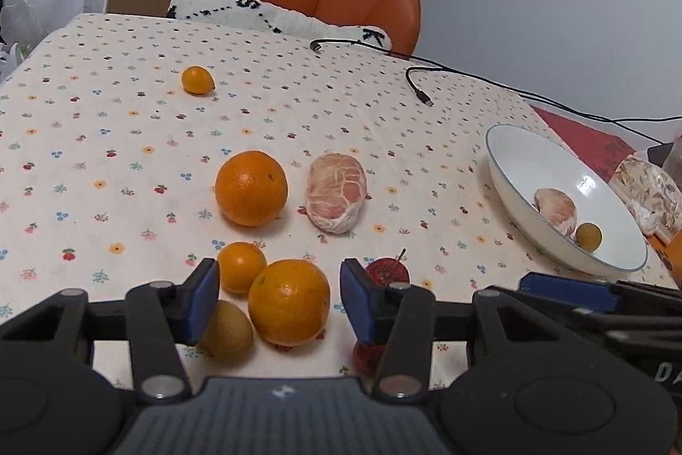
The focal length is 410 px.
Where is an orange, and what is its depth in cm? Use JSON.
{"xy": [290, 296], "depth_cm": 15.9}
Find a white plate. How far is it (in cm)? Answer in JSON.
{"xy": [526, 163], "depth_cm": 37.3}
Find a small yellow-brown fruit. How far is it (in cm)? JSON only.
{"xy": [226, 340], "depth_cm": 15.1}
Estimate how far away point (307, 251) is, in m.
0.228
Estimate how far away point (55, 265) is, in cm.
17.4
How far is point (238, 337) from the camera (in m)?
0.153
